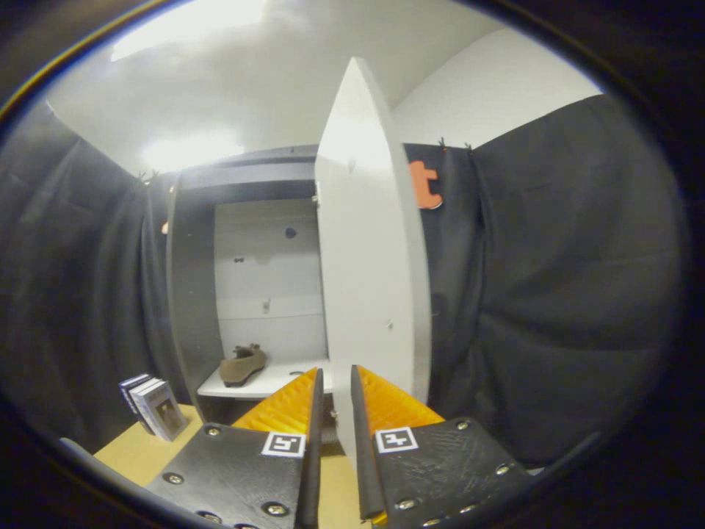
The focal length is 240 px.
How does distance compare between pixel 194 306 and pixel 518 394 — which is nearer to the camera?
pixel 194 306

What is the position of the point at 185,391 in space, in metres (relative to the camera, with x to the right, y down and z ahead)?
(-0.782, 0.690, 0.776)

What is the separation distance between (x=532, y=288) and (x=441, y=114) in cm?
136.8

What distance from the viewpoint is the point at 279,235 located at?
30.74 inches

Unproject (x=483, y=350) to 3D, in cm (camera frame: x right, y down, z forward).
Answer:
(58.8, 42.2, 88.8)

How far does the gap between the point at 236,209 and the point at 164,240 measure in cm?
52.5

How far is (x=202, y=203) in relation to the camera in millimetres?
600

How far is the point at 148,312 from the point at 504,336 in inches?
62.56

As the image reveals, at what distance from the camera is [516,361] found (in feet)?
2.357

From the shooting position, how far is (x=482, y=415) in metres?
0.767

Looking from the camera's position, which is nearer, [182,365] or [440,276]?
[182,365]

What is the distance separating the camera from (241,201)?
71.8 cm

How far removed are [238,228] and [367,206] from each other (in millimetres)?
659

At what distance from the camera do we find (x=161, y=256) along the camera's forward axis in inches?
34.65

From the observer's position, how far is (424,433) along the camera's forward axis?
0.063 m

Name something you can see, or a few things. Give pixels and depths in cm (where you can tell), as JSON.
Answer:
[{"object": "light wooden tabletop", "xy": [135, 455]}, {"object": "shoe cabinet", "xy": [192, 294], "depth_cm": 50.5}, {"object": "white cabinet door", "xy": [372, 257], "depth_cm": 22.4}, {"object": "white shelf", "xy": [270, 381], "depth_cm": 51.1}]

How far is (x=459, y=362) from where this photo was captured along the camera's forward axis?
0.924 m

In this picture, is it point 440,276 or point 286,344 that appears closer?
point 286,344
